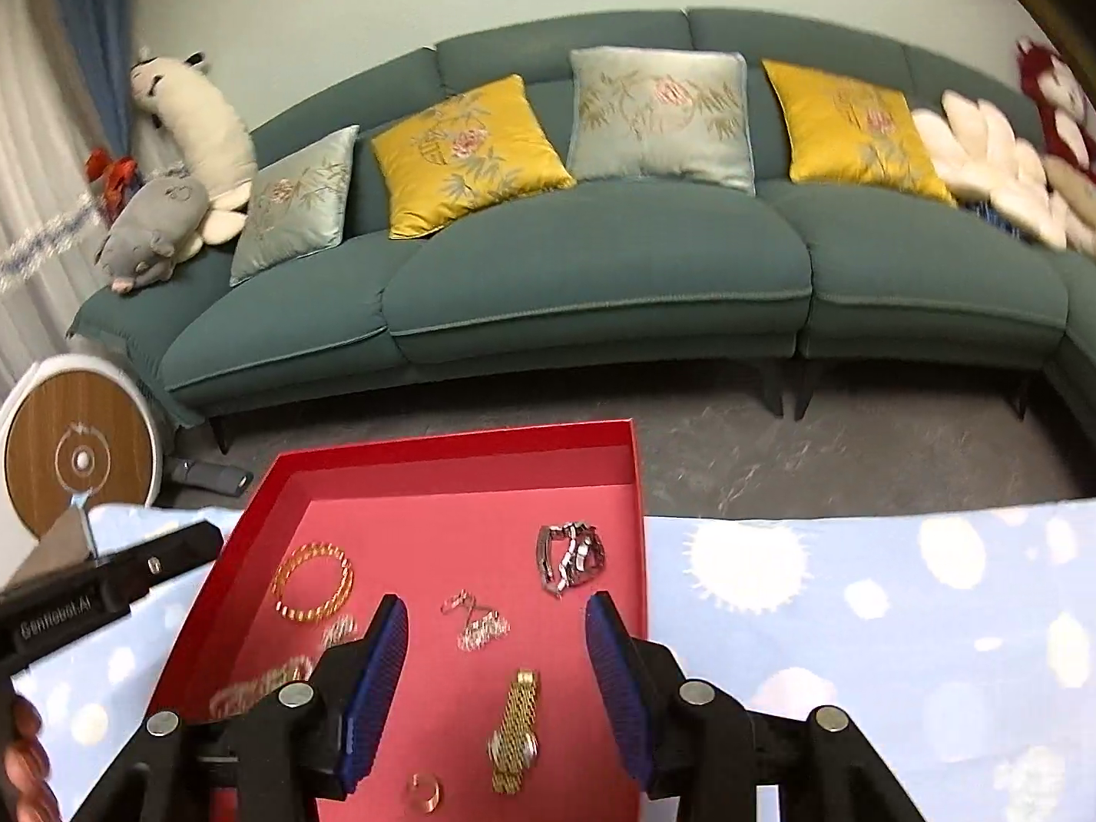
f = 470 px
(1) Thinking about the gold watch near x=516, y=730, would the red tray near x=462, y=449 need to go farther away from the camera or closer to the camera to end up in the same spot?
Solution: closer
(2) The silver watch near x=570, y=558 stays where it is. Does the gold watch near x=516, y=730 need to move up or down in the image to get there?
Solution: up
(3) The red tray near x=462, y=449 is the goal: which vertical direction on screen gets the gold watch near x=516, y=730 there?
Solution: up
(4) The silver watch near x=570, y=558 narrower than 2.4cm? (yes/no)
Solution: no
